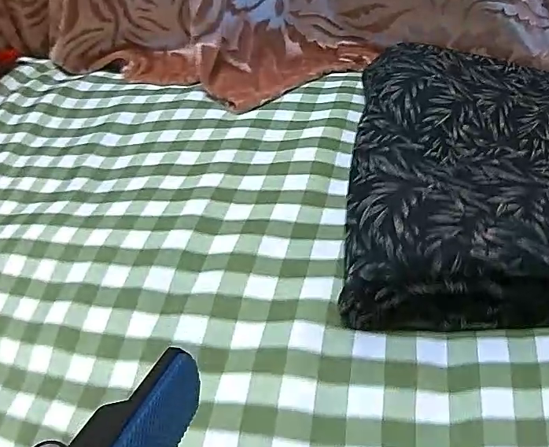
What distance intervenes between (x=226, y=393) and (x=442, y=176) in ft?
0.50

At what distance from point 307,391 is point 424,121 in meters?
0.17

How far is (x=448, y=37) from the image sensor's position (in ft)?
1.39

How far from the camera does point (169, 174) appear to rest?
339mm

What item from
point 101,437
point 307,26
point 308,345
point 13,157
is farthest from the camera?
point 307,26

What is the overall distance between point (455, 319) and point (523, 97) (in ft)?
0.60

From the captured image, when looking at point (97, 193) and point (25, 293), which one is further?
point (97, 193)

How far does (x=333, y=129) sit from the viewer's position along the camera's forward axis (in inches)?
13.88

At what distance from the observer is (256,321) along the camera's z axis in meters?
0.23

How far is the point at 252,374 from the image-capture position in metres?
0.21

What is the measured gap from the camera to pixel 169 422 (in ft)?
0.32

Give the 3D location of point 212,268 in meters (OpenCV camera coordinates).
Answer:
(-0.034, 0.024, 0.260)

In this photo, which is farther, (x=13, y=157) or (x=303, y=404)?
(x=13, y=157)

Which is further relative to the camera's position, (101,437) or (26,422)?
(26,422)

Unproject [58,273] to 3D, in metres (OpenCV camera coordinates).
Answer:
(-0.134, 0.029, 0.278)

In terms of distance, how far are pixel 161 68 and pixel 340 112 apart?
203 mm

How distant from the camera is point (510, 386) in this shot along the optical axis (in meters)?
0.19

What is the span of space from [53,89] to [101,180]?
20.2 cm

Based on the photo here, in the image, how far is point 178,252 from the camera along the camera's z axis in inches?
10.77

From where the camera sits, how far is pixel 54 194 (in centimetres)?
34.3

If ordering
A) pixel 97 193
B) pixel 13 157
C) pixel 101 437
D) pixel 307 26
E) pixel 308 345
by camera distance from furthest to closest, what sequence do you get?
pixel 307 26
pixel 13 157
pixel 97 193
pixel 308 345
pixel 101 437

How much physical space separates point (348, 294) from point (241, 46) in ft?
0.94

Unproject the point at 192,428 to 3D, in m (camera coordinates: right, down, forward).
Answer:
(-0.039, 0.086, 0.195)
